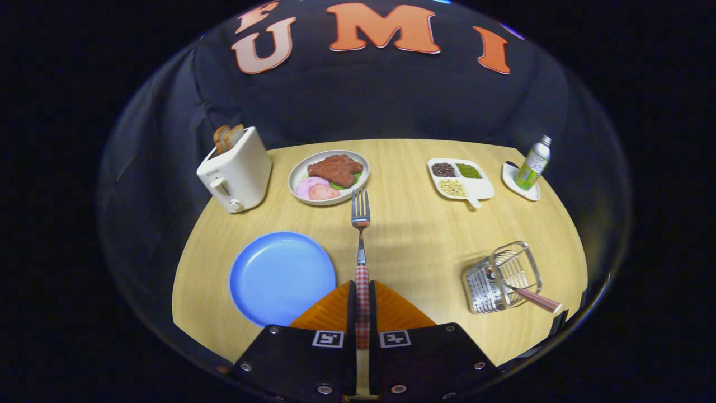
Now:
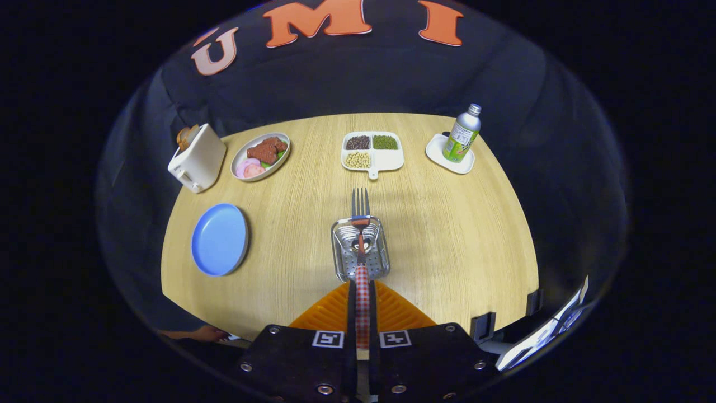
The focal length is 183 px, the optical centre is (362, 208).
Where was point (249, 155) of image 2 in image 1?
[312, 173]
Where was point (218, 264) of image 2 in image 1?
[277, 313]
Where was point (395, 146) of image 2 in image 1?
[479, 175]
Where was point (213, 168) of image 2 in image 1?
[260, 184]
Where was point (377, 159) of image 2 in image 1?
[470, 187]
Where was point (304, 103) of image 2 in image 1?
[364, 123]
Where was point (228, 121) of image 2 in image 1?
[265, 135]
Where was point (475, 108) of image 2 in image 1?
[547, 138]
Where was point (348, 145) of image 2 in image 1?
[435, 172]
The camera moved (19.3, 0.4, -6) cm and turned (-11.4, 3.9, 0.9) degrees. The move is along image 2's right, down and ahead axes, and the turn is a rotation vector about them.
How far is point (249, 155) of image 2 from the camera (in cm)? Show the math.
Same point in image 1: (312, 173)
Lens distortion: too large to triangulate
Depth by eye ≈ 47.3 cm
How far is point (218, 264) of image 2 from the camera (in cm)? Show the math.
Same point in image 1: (277, 313)
Lens distortion: too large to triangulate
Depth by eye ≈ 32.0 cm
